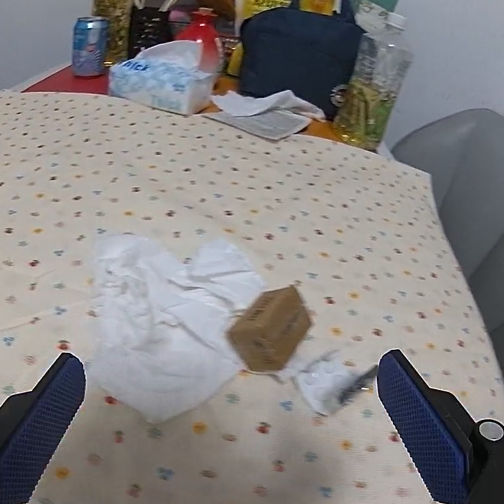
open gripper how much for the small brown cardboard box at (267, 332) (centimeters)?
5.1 centimeters
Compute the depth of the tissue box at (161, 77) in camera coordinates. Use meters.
0.469 meters
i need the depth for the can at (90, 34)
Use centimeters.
53.5 centimeters
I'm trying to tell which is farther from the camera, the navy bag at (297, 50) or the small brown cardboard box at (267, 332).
The navy bag
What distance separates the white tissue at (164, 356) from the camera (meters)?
0.207 meters
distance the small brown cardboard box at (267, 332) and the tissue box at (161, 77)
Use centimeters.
41.1 centimeters
